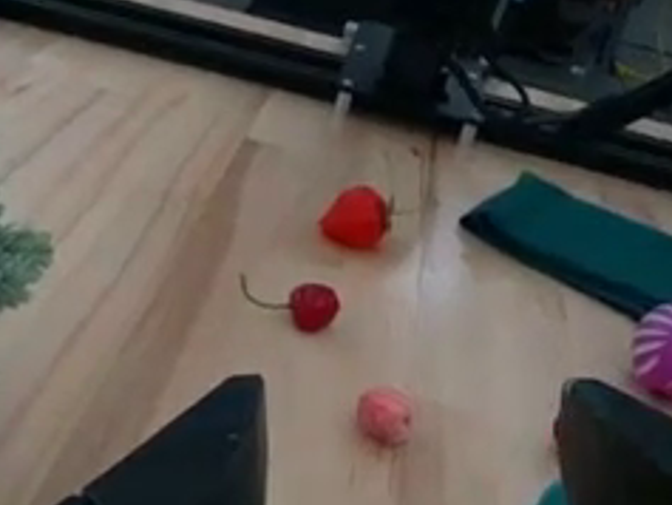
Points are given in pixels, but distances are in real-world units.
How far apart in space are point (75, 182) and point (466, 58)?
1.302ft

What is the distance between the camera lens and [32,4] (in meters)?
0.790

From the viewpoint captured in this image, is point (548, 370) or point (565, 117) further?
point (565, 117)

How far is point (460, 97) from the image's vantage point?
791 millimetres

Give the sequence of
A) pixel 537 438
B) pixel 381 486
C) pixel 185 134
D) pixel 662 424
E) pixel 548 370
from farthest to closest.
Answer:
pixel 185 134
pixel 548 370
pixel 537 438
pixel 381 486
pixel 662 424

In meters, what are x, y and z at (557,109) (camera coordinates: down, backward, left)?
(-0.132, -0.854, -0.204)

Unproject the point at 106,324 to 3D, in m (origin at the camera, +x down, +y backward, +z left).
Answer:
(0.035, -0.445, 0.112)

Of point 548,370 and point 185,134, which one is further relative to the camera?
point 185,134

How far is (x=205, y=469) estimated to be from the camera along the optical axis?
79mm

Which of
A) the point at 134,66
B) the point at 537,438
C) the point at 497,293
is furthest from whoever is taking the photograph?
the point at 134,66

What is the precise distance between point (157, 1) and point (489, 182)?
387 mm

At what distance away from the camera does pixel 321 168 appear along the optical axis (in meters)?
0.665

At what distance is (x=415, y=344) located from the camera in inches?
19.47

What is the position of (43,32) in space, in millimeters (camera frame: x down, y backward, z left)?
(-185, -774, 246)

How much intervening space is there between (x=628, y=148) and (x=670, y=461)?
768mm

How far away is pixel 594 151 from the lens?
2.584 feet

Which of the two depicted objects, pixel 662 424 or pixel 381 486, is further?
pixel 381 486

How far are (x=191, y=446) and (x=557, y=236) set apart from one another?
0.565 m

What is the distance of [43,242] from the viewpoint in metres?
0.317

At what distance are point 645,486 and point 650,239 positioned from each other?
607 millimetres

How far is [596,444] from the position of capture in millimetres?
94

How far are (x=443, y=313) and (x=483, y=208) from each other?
0.438 feet

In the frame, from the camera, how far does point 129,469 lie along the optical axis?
0.262 feet
